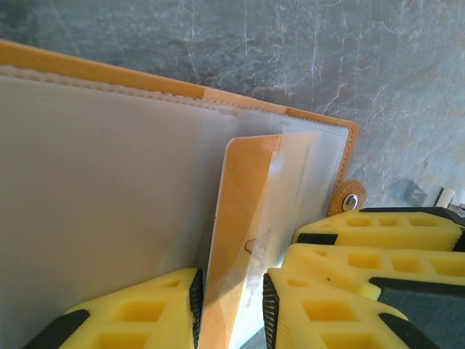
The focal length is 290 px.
- left/right + up/down from the gripper axis to the orange card at [240, 219]
In cm, please. Roughly is fine.
- 0 centimetres to the right and 2 centimetres up to line up with the orange card at [240, 219].
- how far away is the orange card at [240, 219] from the camera in this shot
In cm, please. Roughly is fine.
- Estimated at 9 centimetres.
